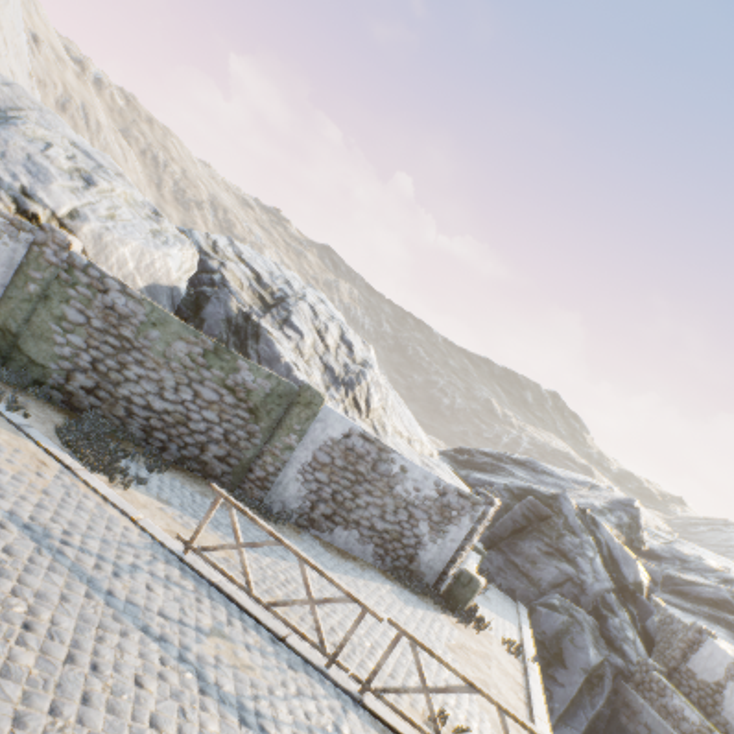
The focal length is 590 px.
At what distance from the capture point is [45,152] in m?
14.9

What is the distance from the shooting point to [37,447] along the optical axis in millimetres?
9804

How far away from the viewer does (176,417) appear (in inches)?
524

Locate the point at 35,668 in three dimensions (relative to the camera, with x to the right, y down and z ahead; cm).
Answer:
(-312, 283, 510)

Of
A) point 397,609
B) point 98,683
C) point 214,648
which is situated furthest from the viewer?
point 397,609

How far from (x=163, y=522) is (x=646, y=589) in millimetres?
22291

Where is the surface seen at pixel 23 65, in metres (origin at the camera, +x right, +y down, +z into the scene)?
(-37.07, -31.81, 65.95)

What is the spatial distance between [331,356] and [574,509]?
12.5 metres

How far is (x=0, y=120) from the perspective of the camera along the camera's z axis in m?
15.3

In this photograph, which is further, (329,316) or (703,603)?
(703,603)

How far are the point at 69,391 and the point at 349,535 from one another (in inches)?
297

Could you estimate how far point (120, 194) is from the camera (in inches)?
659

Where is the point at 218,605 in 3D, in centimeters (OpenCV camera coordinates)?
(-222, 355, 828)

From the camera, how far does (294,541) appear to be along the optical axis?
521 inches

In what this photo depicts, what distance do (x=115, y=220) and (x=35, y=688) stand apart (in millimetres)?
12803

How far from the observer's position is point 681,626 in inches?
856

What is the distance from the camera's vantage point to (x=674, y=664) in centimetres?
2040

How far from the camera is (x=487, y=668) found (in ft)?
42.2

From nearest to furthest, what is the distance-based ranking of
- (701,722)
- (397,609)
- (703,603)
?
(397,609), (701,722), (703,603)

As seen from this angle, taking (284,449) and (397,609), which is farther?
(284,449)

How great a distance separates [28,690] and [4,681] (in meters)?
0.22

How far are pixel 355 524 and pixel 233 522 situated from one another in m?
6.47
